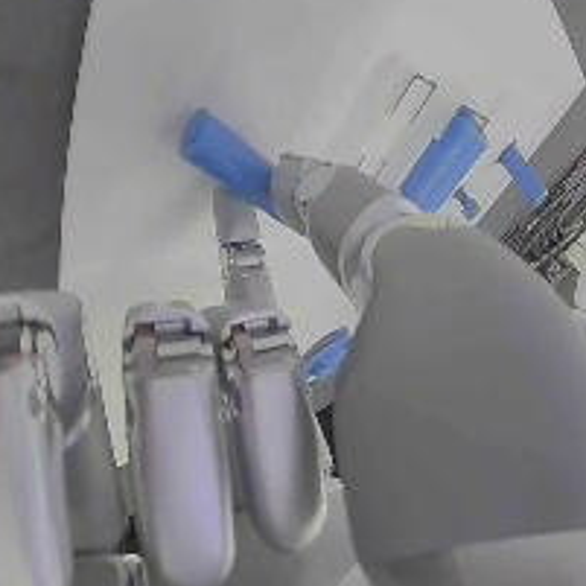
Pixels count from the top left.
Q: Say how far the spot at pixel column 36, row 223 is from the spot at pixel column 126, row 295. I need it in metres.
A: I'd say 0.055 meters.
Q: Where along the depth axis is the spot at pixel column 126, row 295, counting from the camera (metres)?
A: Around 0.170 meters.
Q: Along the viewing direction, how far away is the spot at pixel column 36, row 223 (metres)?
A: 0.121 meters, roughly.
